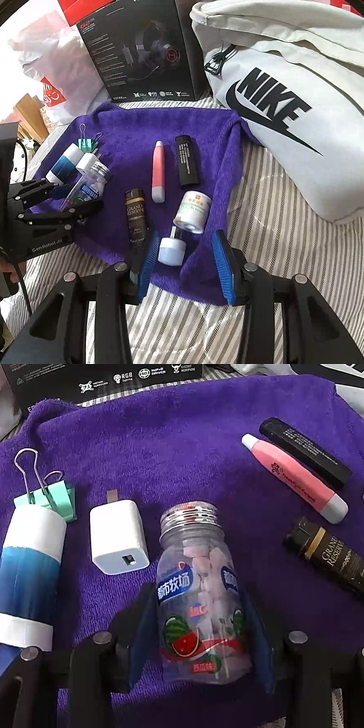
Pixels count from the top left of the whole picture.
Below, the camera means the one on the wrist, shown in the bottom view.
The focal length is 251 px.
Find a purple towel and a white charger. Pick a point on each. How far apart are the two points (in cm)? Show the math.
Purple towel: pixel (183, 439), depth ≈ 18.3 cm
White charger: pixel (117, 538), depth ≈ 11.3 cm
Gap in the image plane ≈ 7.7 cm
Depth gap = 18.3 - 11.3 = 7.0 cm
Distance = √(gap in the image plane² + depth gap²) = √(7.7² + 7.0²) = 10.4 cm
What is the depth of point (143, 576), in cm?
13.1
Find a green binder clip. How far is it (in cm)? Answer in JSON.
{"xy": [56, 498], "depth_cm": 13.9}
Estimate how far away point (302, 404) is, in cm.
19.1
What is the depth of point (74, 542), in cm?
14.0
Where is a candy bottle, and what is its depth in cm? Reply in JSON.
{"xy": [200, 595], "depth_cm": 9.1}
